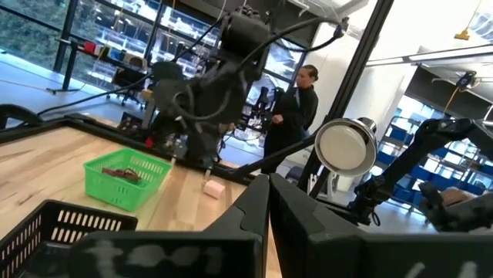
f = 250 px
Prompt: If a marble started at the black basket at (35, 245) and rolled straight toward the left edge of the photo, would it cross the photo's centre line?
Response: no

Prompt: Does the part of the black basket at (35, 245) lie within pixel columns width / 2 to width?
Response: no

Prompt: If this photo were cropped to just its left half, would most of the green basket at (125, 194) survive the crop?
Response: yes

